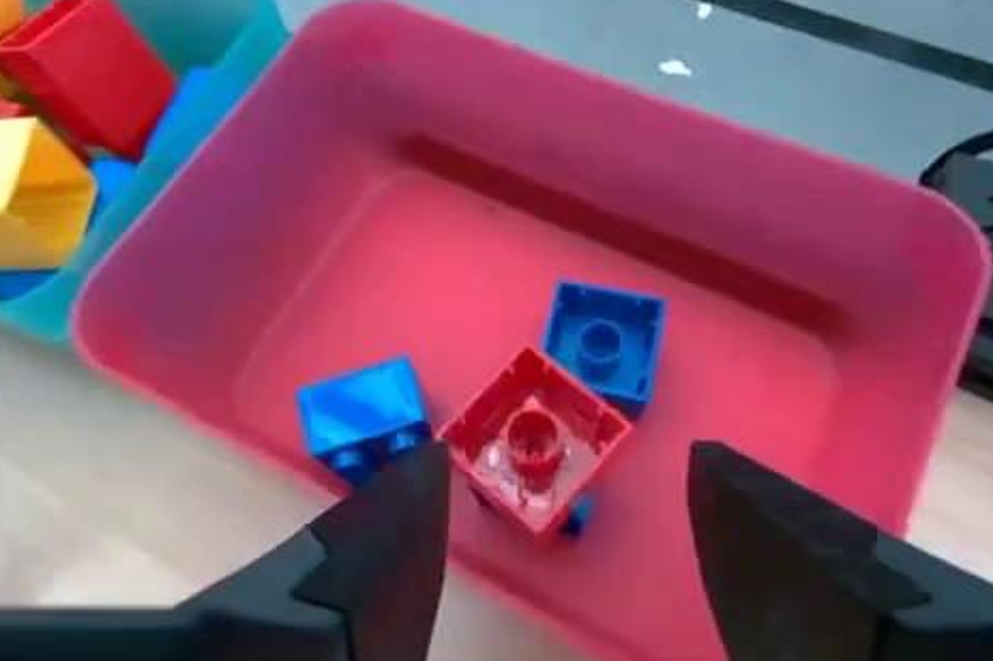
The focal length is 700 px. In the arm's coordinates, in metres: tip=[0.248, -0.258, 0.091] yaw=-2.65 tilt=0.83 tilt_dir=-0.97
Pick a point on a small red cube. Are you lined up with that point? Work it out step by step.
Small red cube: pixel (535, 438)
Where the gripper would land if lowered vertically: (579, 563)
Offset right in the picture ~ -0.008 m
Offset up in the picture ~ 0.020 m
Picture right, in the arm's axes = (cos(yaw), sin(yaw)) = (cos(-2.65), sin(-2.65)) = (-0.882, -0.472)
Picture up, in the arm's axes = (-sin(yaw), cos(yaw)) = (0.472, -0.882)
Move = offset right * picture right + offset up * picture up = -0.008 * (-0.882, -0.472) + 0.020 * (0.472, -0.882) = (0.016, -0.014) m
New position = tip + move = (0.248, -0.258) + (0.016, -0.014) = (0.264, -0.272) m
Distance to move = sqrt(0.016**2 + (-0.014)**2) = 0.021 m
Lined up (within 0.02 m)? 0.021 >= 0.02, so no
